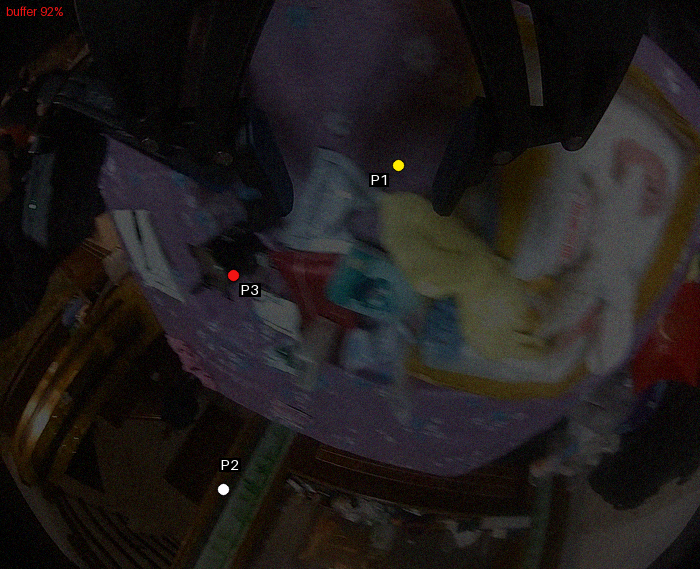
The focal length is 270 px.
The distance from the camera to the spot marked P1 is 17 cm.
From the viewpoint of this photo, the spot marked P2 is 84 cm away.
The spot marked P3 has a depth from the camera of 23 cm.
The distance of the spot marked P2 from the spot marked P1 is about 141 cm.
